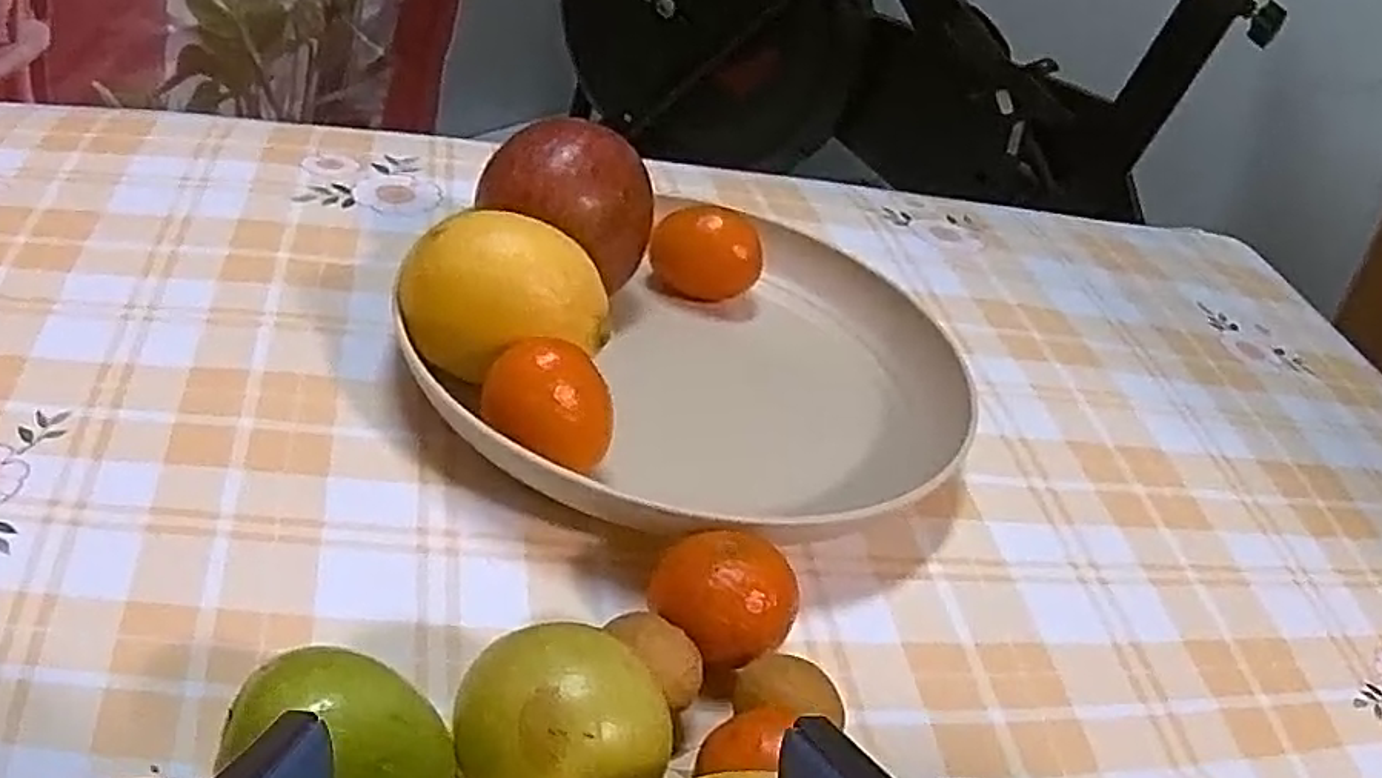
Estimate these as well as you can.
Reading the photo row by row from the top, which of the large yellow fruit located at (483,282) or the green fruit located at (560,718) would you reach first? the large yellow fruit
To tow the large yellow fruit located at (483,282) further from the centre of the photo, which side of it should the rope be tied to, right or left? left
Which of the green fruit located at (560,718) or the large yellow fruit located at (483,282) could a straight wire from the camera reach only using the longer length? the large yellow fruit
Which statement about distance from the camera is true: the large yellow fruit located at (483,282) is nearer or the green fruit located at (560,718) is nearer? the green fruit is nearer
